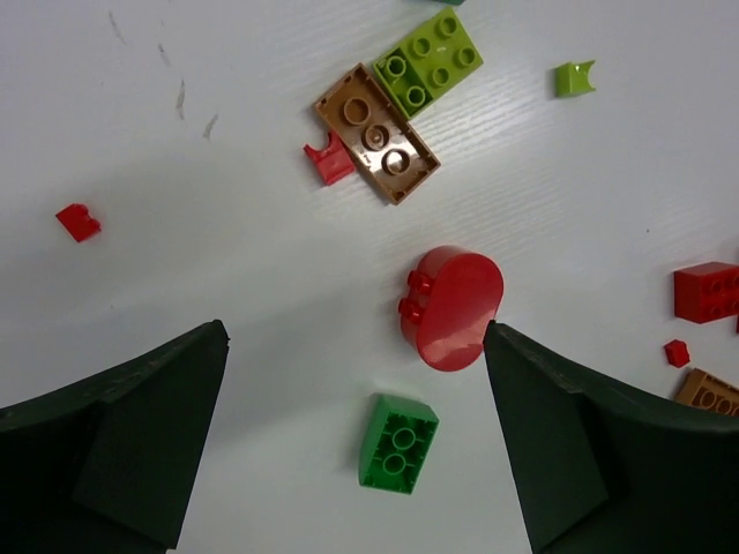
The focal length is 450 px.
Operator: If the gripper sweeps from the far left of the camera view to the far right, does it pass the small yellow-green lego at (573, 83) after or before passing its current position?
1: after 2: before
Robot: 1
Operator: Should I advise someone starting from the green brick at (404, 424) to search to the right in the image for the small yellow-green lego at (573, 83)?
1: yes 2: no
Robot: 1
